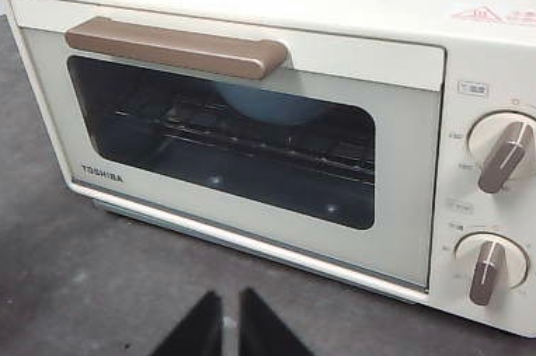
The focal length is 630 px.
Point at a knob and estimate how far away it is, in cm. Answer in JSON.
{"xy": [511, 145], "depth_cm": 27.7}
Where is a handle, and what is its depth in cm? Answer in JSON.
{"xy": [223, 55], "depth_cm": 32.6}
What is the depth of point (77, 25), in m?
0.386
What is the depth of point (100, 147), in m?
0.481
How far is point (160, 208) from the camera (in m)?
0.478
